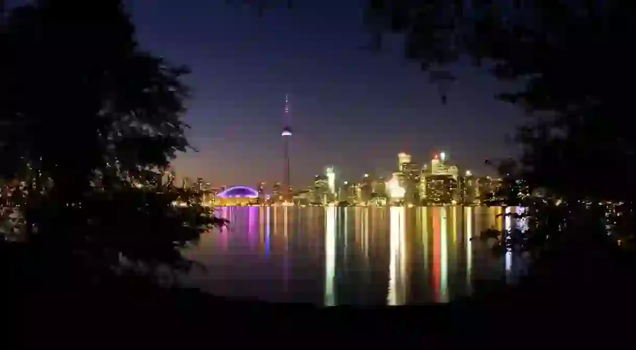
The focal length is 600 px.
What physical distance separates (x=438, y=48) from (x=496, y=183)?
81.1 inches

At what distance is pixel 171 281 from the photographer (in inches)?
396

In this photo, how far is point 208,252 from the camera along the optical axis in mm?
36688

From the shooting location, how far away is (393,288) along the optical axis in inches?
892

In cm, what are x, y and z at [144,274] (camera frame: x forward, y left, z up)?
(930, 267, -152)

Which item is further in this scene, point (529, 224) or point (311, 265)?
point (311, 265)

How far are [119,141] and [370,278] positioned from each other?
1782 centimetres

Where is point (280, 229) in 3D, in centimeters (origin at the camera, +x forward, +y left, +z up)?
(7312, 457, -656)

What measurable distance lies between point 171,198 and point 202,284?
1268 centimetres

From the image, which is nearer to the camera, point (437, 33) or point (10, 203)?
point (437, 33)

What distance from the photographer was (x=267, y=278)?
83.0 ft

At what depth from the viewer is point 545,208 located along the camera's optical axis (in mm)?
7324

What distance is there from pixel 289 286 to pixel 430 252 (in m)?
18.1

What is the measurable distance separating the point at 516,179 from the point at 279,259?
26891 mm

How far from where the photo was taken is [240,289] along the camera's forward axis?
21812 millimetres

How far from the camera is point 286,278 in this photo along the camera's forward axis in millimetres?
25344

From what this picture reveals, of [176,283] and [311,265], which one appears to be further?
[311,265]

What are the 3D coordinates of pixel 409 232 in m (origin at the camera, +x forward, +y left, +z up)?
(65.25, -9.87, -6.19)

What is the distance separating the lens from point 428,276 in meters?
26.3

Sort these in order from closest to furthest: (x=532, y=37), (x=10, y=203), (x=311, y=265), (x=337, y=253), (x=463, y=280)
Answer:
(x=532, y=37)
(x=10, y=203)
(x=463, y=280)
(x=311, y=265)
(x=337, y=253)

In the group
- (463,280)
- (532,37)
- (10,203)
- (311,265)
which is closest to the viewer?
(532,37)

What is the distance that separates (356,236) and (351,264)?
26.5 metres

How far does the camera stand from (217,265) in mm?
29797
